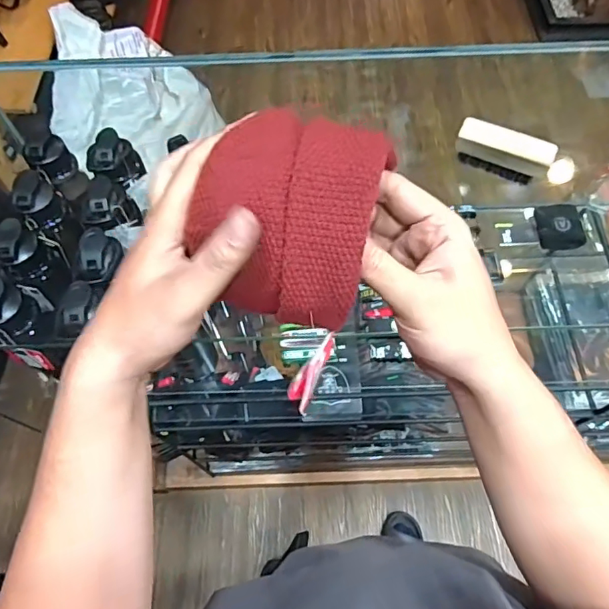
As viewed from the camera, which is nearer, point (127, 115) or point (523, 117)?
point (127, 115)

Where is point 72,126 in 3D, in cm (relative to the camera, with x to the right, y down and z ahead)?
(-77.4, -59.3, 164.0)

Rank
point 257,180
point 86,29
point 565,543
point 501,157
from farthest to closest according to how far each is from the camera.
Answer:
point 86,29, point 501,157, point 565,543, point 257,180

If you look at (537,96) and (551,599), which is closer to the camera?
(551,599)

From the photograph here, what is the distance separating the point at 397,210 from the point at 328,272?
2.91 inches

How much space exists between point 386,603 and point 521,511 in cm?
12.2

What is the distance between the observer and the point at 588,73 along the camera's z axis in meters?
2.367

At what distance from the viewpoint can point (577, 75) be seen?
2367 millimetres

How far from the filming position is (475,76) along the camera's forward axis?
2.423 m

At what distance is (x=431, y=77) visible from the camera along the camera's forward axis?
2349 mm

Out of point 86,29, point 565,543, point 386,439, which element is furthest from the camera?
point 86,29

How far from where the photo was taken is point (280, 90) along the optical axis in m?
2.455

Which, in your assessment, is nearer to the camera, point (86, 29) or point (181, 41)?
point (86, 29)

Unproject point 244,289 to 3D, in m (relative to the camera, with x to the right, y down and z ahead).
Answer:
(-0.038, -0.009, 0.308)

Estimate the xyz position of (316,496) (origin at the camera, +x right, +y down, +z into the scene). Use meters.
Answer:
(0.037, 0.610, 1.563)

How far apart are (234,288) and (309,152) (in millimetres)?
94

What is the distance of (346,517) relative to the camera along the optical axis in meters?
1.541

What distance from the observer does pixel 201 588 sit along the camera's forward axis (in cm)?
148.2

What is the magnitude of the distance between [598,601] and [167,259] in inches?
14.80

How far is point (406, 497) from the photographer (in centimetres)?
157.3

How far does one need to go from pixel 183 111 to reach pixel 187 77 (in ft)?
0.524

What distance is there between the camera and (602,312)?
112.0 centimetres

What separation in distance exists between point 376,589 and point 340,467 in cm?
111.6
